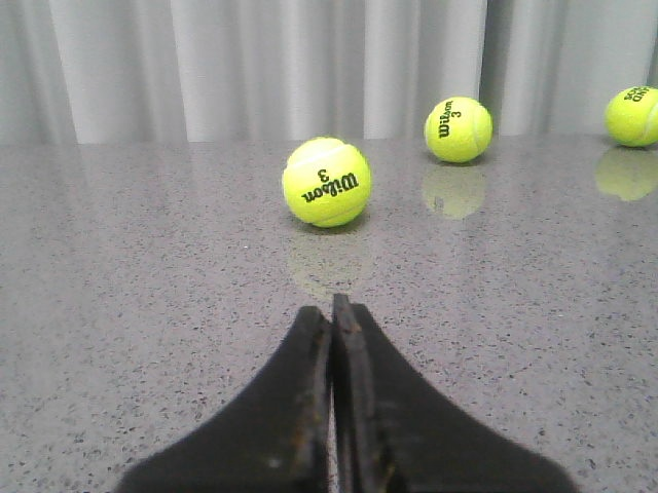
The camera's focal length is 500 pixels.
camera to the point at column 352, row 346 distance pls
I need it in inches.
Close to 3.8 in.
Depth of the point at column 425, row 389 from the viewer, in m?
0.081 m or so.
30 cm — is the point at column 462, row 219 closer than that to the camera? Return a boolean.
False
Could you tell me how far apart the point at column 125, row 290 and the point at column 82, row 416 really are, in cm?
Estimated: 11.0 cm.
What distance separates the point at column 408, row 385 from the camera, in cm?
8.2 cm.
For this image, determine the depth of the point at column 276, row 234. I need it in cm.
About 38.7 cm from the camera.
